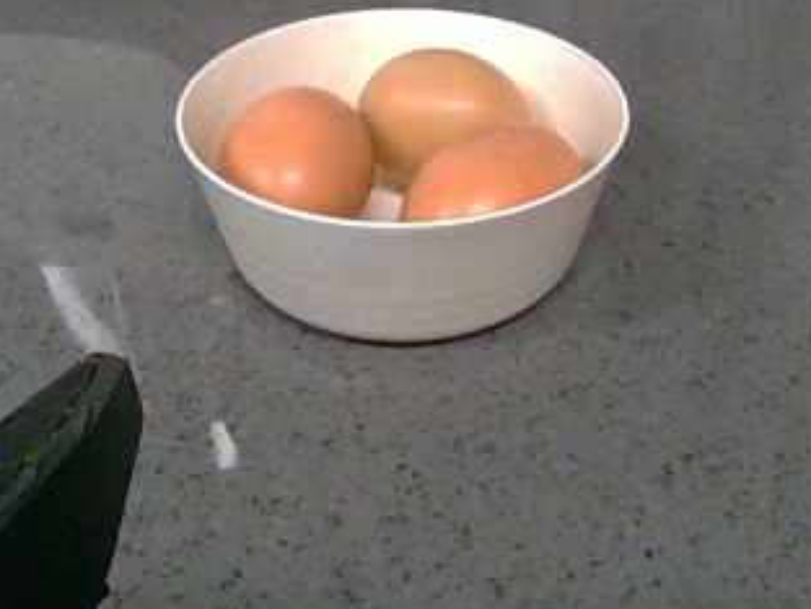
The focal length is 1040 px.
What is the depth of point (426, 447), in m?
0.234
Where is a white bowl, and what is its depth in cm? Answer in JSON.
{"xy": [369, 278], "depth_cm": 24.1}
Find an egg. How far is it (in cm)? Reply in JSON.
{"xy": [301, 149], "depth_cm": 26.8}
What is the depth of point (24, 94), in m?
0.378
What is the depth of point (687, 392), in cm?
25.0
